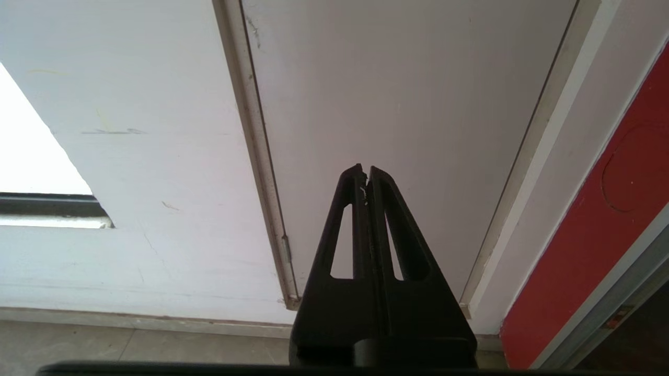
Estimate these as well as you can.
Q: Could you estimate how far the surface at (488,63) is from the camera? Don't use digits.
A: twenty-two inches
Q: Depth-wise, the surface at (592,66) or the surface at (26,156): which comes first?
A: the surface at (592,66)
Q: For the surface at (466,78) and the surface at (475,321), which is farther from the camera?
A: the surface at (475,321)
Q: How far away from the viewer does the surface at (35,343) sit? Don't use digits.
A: forty-five inches
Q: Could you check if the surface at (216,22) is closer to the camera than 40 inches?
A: yep
